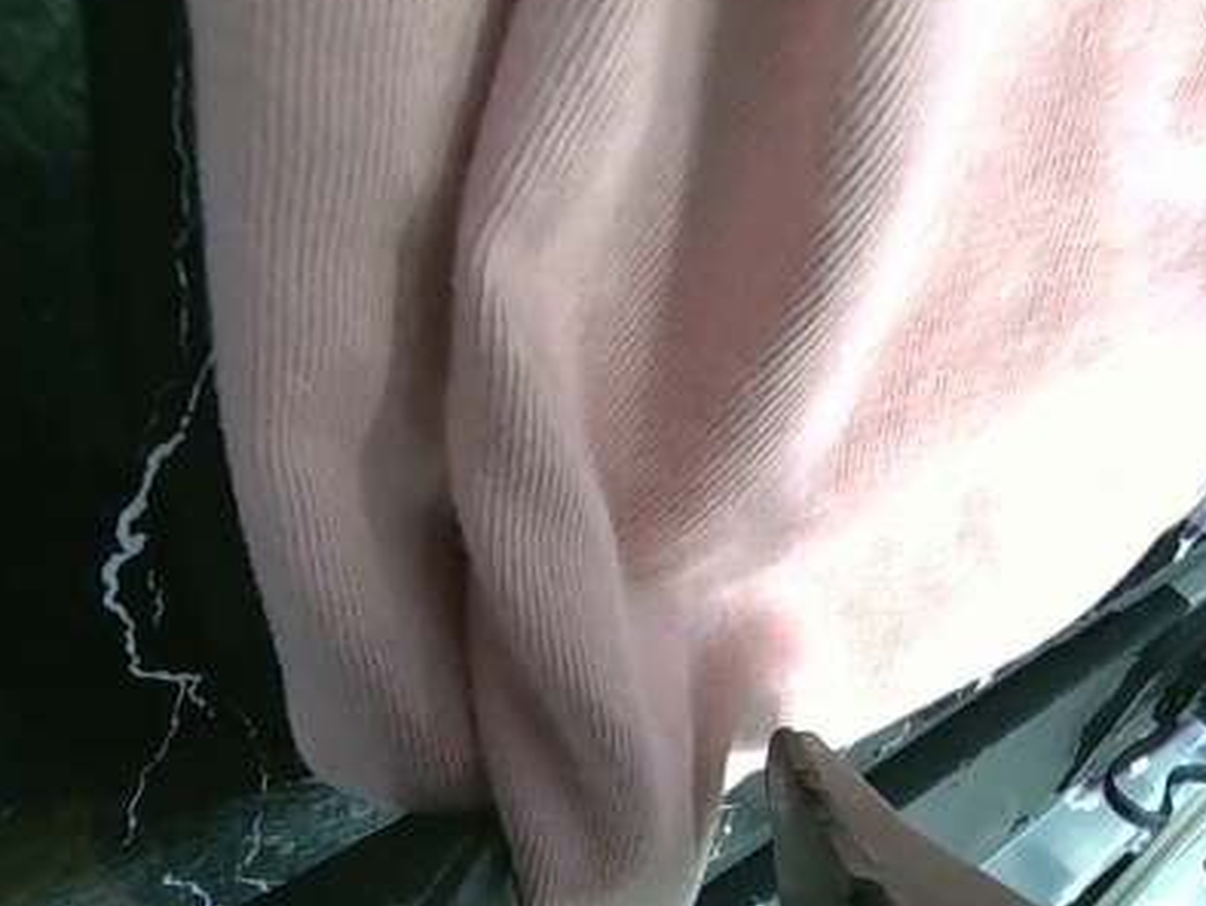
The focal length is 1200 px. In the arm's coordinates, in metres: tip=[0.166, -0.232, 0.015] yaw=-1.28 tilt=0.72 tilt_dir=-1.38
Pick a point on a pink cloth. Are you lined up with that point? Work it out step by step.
Pink cloth: at (757, 267)
Spot straight below the gripper: (600, 708)
Error right in the image ≈ 0.004 m
Error up in the image ≈ 0.077 m
Image right, in the arm's axes = (cos(yaw), sin(yaw)) = (cos(-1.28), sin(-1.28)) = (0.287, -0.958)
Image up, in the arm's axes = (-sin(yaw), cos(yaw)) = (0.958, 0.287)
Move = error right × image right + error up × image up = 0.004 × (0.287, -0.958) + 0.077 × (0.958, 0.287) = (0.075, 0.018) m
Target = tip + move = (0.166, -0.232) + (0.075, 0.018) = (0.241, -0.214) m
Distance to move = √(0.075² + 0.018²) = 0.077 m
Lined up (within 0.02 m)? 0.077 ≥ 0.02, so no
